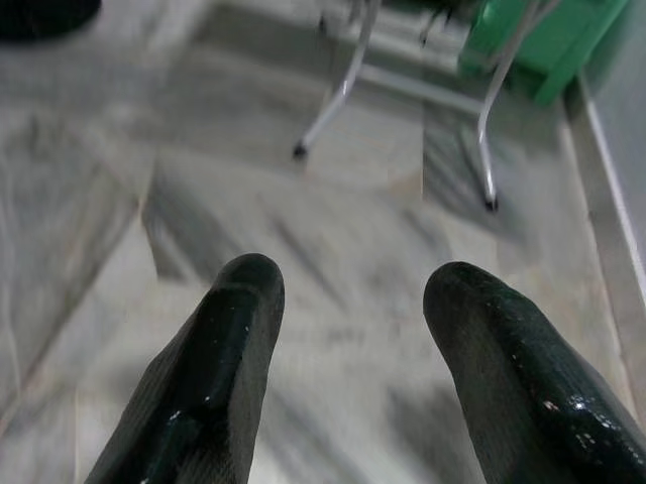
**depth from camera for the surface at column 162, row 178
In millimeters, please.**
848 millimetres

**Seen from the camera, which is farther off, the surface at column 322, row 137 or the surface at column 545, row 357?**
The surface at column 322, row 137

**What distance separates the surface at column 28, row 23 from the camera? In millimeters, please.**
932 millimetres

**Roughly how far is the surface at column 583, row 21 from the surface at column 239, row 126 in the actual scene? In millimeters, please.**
955 millimetres

